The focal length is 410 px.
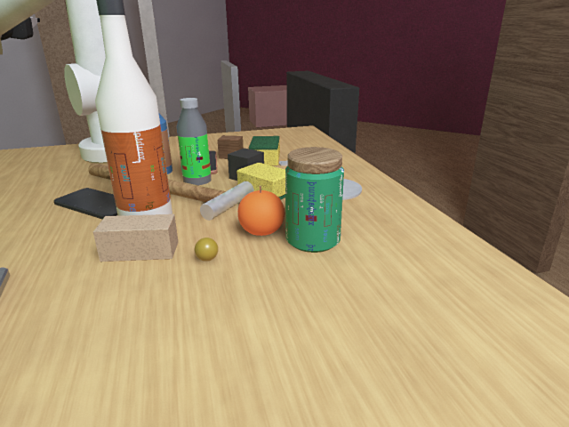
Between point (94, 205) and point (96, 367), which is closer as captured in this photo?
point (96, 367)

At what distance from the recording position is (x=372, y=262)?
0.52m

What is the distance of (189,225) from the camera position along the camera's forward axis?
618 mm

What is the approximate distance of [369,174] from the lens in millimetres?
810

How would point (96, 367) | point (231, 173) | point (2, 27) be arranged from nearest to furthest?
point (96, 367), point (231, 173), point (2, 27)

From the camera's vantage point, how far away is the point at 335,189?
508 millimetres

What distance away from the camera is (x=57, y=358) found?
376 millimetres

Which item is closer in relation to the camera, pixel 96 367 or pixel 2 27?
pixel 96 367

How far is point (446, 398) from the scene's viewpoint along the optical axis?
33.1cm

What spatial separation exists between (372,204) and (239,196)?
220mm

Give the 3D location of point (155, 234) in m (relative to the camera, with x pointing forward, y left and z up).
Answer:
(0.514, 0.161, -0.026)

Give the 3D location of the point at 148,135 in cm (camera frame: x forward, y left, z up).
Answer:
(53.8, 17.7, 10.1)

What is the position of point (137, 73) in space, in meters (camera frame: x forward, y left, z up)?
(0.519, 0.185, 0.176)

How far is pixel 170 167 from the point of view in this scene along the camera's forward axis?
0.83 metres

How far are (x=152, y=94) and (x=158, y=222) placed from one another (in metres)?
0.17

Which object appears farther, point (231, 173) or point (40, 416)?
point (231, 173)

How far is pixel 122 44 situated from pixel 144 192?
0.610 ft

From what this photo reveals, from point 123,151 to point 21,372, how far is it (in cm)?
27.8

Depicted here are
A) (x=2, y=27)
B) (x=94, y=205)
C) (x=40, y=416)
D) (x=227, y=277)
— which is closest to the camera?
(x=40, y=416)

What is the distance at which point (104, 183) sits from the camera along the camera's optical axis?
782 millimetres

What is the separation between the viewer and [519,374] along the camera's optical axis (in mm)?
353

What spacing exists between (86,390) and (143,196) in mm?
279

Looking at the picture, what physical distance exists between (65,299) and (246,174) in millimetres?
348
